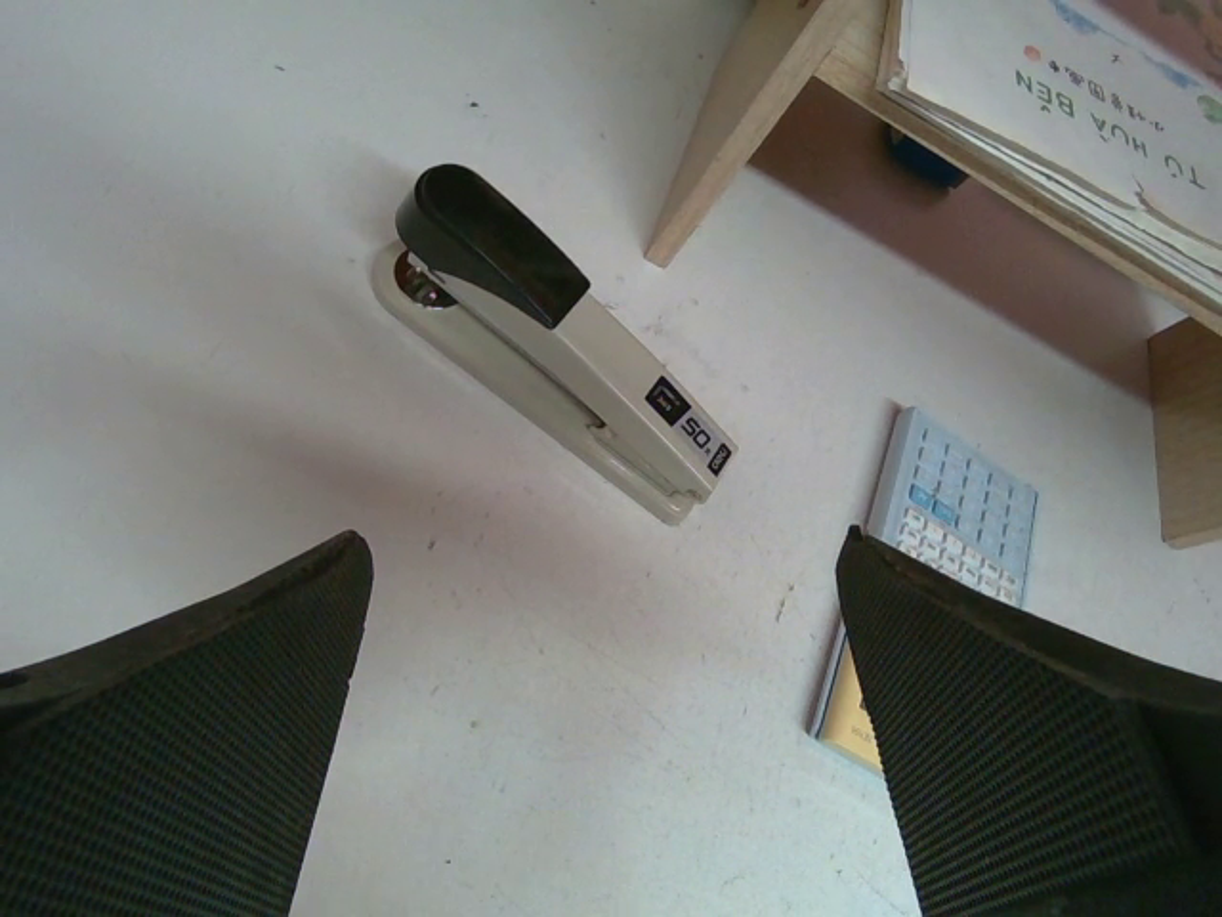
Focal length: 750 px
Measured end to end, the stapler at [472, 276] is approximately 140 mm.
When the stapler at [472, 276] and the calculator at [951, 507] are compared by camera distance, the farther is the calculator.
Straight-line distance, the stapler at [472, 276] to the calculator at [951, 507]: 230 mm.
